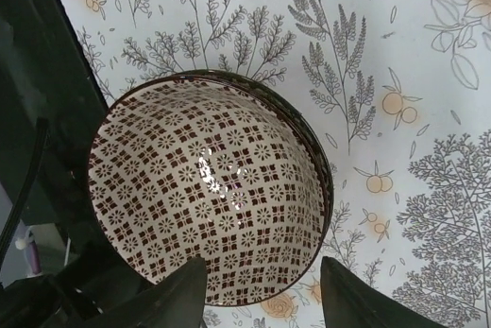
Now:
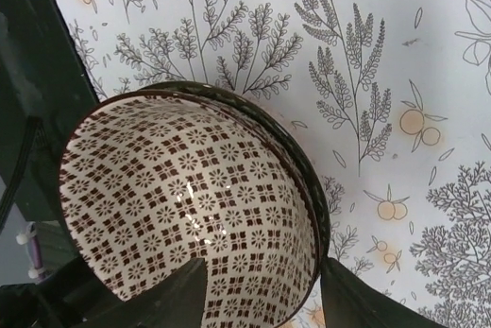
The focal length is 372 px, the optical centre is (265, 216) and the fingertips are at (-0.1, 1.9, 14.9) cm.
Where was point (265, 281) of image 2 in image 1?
[274, 250]
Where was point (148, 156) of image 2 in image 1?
[162, 144]
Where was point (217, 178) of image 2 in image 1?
[224, 162]
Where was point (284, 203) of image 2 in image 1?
[287, 179]
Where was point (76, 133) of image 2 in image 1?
[107, 118]
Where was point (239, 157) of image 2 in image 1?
[244, 141]
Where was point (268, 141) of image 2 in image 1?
[281, 114]
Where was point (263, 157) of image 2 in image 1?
[267, 139]
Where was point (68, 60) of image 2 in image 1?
[74, 65]
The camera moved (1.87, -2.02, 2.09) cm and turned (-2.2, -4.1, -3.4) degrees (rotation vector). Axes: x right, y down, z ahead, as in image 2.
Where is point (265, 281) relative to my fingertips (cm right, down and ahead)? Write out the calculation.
Same point in image 1: (274, 250)
Lens distortion: small
Corrected for the turn = (274, 250) rotated by (2.2, 4.1, 3.4) degrees = (299, 237)
Disparity in y = 237 − 281 = -44 px
Pixels from centre = 237 − 216 = 21 px
Depth = (focal length × move down − pixels from centre × move ahead) ÷ disparity = (372 × (-2.02) − 21 × 2.09) ÷ (-44) = (-751.44 − 43.89) ÷ (-44) = -795.33 ÷ (-44) = 18.1 cm
Right of the camera = (x − centre x) × depth ÷ focal length = (265 − 265) × 18.1 ÷ 372 = 0.0 cm
Down from the camera = (y − centre y) × depth ÷ focal length = (281 − 216) × 18.1 ÷ 372 = 3.2 cm
From the fingertips = (right, down, depth) − fingertips = (0.0, 3.2, 18.1) − (-0.1, 1.9, 14.9) = (0.1, 1.3, 3.2) cm
Between the fingers? no
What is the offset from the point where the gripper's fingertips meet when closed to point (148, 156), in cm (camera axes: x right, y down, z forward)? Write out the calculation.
Same point in image 1: (162, 144)
Lens distortion: small
Corrected for the turn = (162, 144) rotated by (2.2, 4.1, 3.4) degrees = (194, 125)
Disparity in x = 194 − 148 = 46 px
Pixels from centre = 194 − 265 = -71 px
Depth = (focal length × move right − pixels from centre × move ahead) ÷ disparity = (372 × 1.87 − (-71) × 2.09) ÷ 46 = (695.64 − (-148.39)) ÷ 46 = 844.03 ÷ 46 = 18.3 cm
Right of the camera = (x − centre x) × depth ÷ focal length = (148 − 265) × 18.3 ÷ 372 = -5.8 cm
Down from the camera = (y − centre y) × depth ÷ focal length = (156 − 216) × 18.3 ÷ 372 = -3.0 cm
From the fingertips = (right, down, depth) − fingertips = (-5.8, -3.0, 18.3) − (-0.1, 1.9, 14.9) = (-5.7, -4.9, 3.4) cm
Between the fingers? no
